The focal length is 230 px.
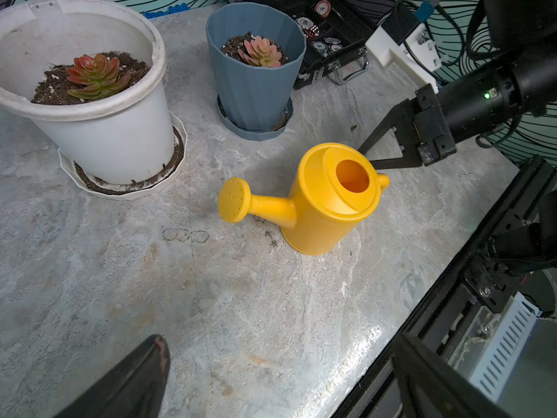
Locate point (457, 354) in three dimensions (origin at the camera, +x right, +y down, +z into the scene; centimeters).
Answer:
(24.7, 18.7, 31.7)

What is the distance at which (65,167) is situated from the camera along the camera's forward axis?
0.319 metres

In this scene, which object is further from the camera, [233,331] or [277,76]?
[277,76]

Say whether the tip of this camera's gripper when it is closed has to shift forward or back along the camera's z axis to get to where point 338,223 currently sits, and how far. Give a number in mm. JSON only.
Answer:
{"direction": "forward", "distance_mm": 156}

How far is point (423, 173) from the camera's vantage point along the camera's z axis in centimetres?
44.9

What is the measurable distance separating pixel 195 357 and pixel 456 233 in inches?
17.43

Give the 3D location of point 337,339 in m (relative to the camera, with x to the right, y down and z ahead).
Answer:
(0.076, 0.158, 0.301)

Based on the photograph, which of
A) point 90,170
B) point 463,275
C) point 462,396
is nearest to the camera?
point 462,396

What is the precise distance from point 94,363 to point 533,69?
19.74 inches

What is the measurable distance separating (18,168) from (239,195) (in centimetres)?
32.7

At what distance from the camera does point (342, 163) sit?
0.862 feet

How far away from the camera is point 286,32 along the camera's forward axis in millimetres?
368

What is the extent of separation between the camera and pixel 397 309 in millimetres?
330

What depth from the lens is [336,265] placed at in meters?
0.342

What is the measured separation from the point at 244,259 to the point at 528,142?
0.685 metres

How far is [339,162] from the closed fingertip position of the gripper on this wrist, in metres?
0.202

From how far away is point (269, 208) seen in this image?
265 millimetres

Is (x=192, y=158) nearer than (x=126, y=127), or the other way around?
(x=126, y=127)

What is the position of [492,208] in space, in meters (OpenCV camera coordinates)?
(0.413, -0.001, 0.448)

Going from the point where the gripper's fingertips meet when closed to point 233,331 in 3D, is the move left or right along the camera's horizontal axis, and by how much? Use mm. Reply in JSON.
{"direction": "left", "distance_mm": 56}

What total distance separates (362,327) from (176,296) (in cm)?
24.4

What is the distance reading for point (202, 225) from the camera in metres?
0.333

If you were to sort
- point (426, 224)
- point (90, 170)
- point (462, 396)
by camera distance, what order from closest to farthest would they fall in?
1. point (462, 396)
2. point (90, 170)
3. point (426, 224)

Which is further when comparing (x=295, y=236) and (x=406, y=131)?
(x=295, y=236)

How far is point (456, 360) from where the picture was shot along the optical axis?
31.3cm

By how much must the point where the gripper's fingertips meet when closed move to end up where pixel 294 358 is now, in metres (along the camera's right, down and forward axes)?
(0.018, 0.119, 0.188)
